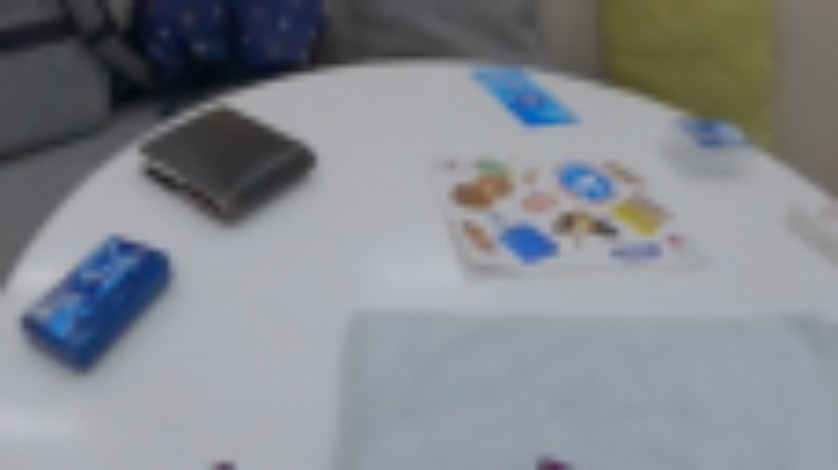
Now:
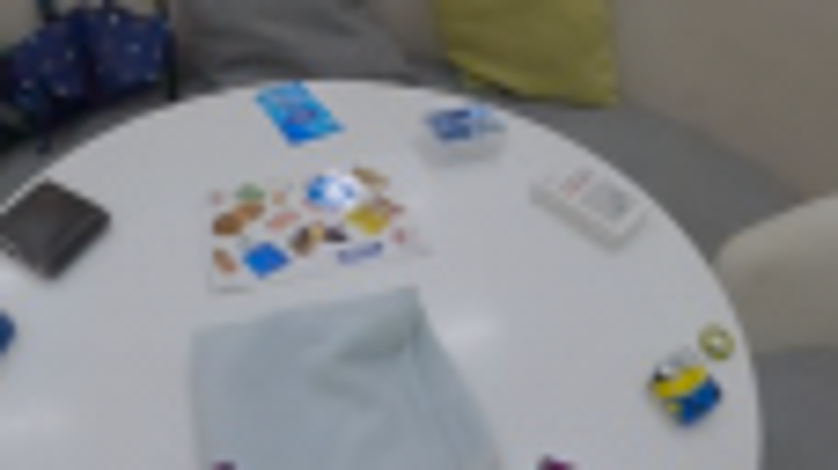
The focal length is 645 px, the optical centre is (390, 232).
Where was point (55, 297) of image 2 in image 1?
[234, 244]
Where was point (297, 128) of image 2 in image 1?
[529, 112]
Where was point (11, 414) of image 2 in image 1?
[163, 395]
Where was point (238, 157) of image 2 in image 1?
[466, 129]
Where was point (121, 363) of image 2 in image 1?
[346, 343]
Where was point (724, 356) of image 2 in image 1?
out of view
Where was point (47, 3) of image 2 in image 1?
out of view
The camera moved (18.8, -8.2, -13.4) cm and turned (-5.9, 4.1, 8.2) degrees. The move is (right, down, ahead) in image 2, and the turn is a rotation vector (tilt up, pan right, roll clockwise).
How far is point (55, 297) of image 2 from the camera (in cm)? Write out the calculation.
Same point in image 1: (234, 244)
Lens distortion: too large to triangulate
Depth by eye ≈ 56.7 cm
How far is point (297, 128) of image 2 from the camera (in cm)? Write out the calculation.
Same point in image 1: (529, 112)
Lens distortion: small
Without the rotation = (529, 112) rotated by (5.9, -4.1, -8.2) degrees = (461, 28)
Disparity in x = 461 − 297 = 164 px
Pixels from centre = 461 − 390 = 71 px
Depth = (focal length × move right − pixels from centre × move ahead) / disparity = (645 × 18.8 − 71 × (-13.4)) / 164 = (12126 − (-951.4)) / 164 = 13077.4 / 164 = 79.7 cm
